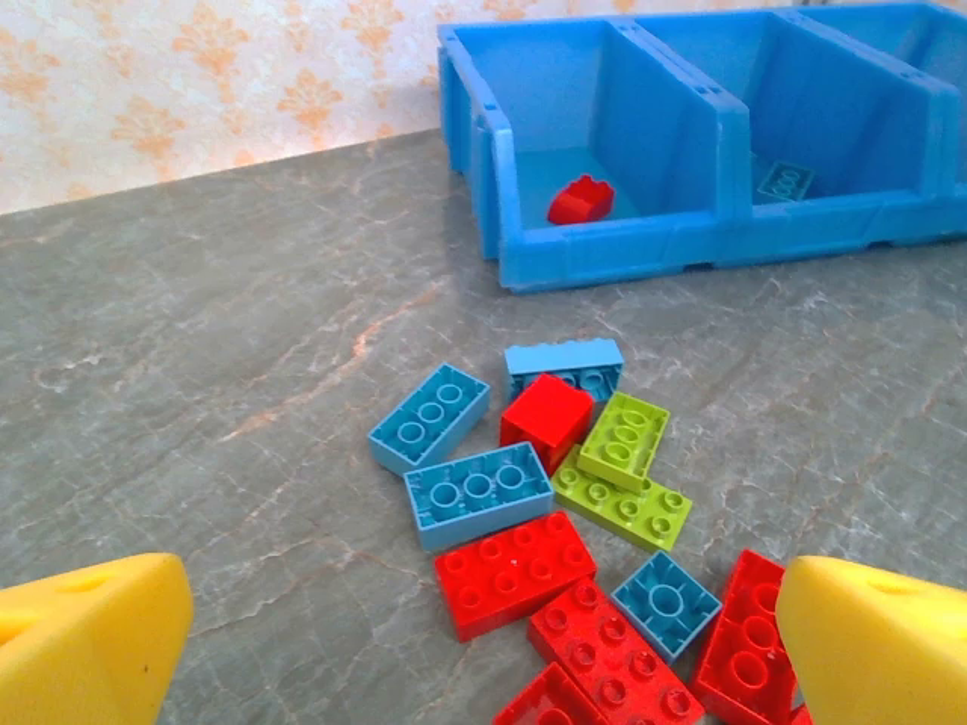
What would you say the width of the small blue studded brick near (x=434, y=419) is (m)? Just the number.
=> 0.035
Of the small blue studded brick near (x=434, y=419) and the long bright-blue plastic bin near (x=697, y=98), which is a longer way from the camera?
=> long bright-blue plastic bin
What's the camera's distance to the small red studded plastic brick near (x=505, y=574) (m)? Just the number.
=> 0.245
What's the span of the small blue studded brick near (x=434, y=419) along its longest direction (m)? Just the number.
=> 0.067
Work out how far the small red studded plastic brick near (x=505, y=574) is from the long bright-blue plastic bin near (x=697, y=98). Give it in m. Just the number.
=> 0.318
